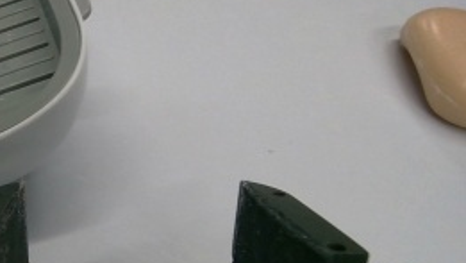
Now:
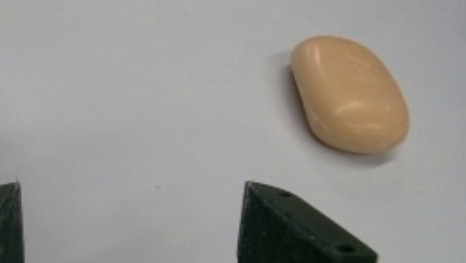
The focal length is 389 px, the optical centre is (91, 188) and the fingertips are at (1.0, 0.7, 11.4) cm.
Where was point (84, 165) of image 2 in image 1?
[193, 129]
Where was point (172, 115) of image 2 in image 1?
[277, 85]
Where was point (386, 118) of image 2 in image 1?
out of view
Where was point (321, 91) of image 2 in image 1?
[444, 63]
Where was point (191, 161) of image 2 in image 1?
[300, 132]
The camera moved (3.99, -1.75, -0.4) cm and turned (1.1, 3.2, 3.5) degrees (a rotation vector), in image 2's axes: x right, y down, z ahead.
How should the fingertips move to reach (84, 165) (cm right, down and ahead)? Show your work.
In image 1: (193, 129)
Lens distortion: small
Without the rotation = (193, 129) rotated by (-1.1, -3.2, -3.5) degrees = (166, 132)
Shift in x = 166 - 84 = 82 px
Pixels from centre = 166 - 91 = 75 px
Depth = (focal length * move right - pixels from centre * move ahead) / shift = (389 * 3.99 - 75 * (-0.4)) / 82 = (1552.11 - (-30)) / 82 = 1582.11 / 82 = 19.3 cm
Right of the camera = (x - centre x) * depth / focal length = (84 - 91) * 19.3 / 389 = -0.3 cm
Down from the camera = (y - centre y) * depth / focal length = (165 - 188) * 19.3 / 389 = -1.1 cm
From the fingertips = (right, down, depth) - fingertips = (-0.3, -1.1, 19.3) - (1.0, 0.7, 11.4) = (-1.3, -1.8, 7.9) cm
Between the fingers? no
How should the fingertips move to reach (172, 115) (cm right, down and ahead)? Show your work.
In image 1: (277, 85)
Lens distortion: small
Without the rotation = (277, 85) rotated by (-1.1, -3.2, -3.5) degrees = (244, 85)
Shift in x = 244 - 172 = 72 px
Pixels from centre = 244 - 91 = 153 px
Depth = (focal length * move right - pixels from centre * move ahead) / shift = (389 * 3.99 - 153 * (-0.4)) / 72 = (1552.11 - (-61.2)) / 72 = 1613.31 / 72 = 22.4 cm
Right of the camera = (x - centre x) * depth / focal length = (172 - 91) * 22.4 / 389 = 4.7 cm
Down from the camera = (y - centre y) * depth / focal length = (115 - 188) * 22.4 / 389 = -4.2 cm
From the fingertips = (right, down, depth) - fingertips = (4.7, -4.2, 22.4) - (1.0, 0.7, 11.4) = (3.7, -4.9, 11.0) cm
Between the fingers? no
